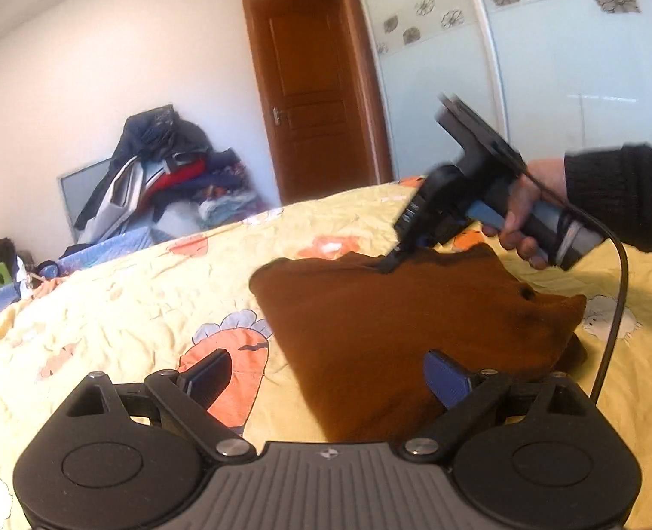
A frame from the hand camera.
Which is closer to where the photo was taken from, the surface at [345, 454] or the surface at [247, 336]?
The surface at [345, 454].
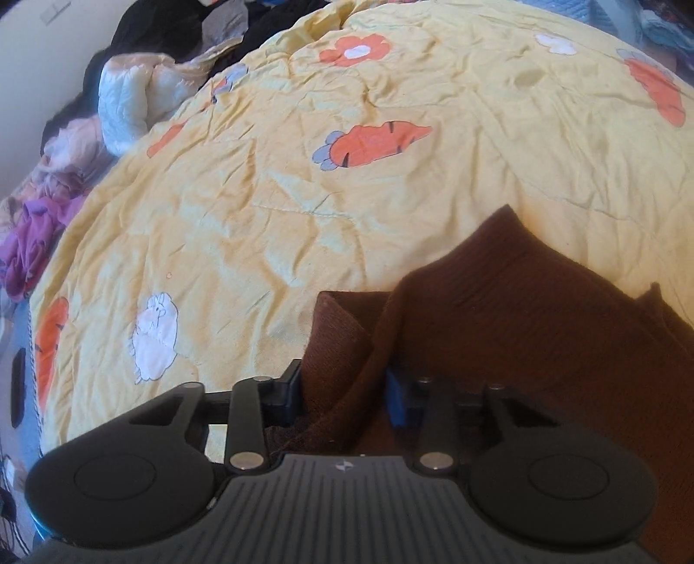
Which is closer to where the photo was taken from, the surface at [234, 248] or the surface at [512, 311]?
The surface at [512, 311].
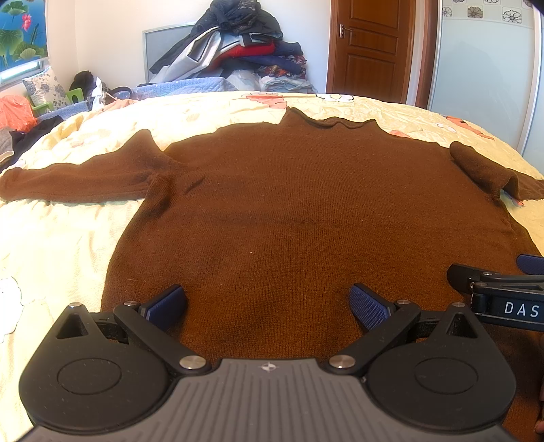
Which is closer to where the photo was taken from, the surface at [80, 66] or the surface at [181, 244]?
The surface at [181, 244].
